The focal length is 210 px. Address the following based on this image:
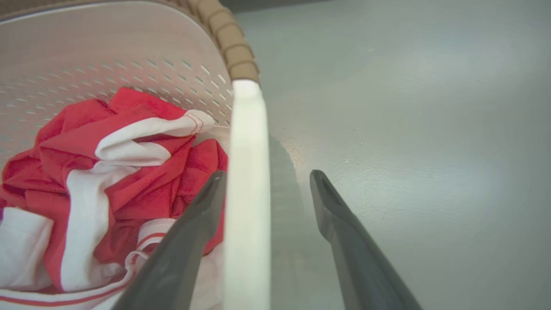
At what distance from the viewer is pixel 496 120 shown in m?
0.193

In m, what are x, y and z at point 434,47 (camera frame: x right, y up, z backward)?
(0.163, 0.129, -0.213)

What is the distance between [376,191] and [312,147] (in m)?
0.075

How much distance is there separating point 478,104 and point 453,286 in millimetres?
170

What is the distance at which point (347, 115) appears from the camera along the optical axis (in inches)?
8.55

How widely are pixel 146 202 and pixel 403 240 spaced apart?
0.711ft

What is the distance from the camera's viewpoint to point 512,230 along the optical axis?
175 millimetres

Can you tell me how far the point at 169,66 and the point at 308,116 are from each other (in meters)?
0.134

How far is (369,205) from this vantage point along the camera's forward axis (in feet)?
0.659

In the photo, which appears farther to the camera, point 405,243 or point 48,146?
point 405,243

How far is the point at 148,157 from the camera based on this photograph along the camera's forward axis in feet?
0.495

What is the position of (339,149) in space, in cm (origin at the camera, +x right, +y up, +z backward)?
(6.4, 2.3, -21.4)

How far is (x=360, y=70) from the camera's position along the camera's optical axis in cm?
22.2

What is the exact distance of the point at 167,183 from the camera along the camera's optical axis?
16.1 centimetres

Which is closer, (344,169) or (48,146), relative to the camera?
(48,146)

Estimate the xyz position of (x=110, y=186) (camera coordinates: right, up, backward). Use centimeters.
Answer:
(-11.2, -0.9, -14.2)

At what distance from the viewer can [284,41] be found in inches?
9.47

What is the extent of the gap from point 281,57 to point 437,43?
0.163 m

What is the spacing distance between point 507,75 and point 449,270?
19.7 centimetres

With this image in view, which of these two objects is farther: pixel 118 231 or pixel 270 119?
pixel 270 119

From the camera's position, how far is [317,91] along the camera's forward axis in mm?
226
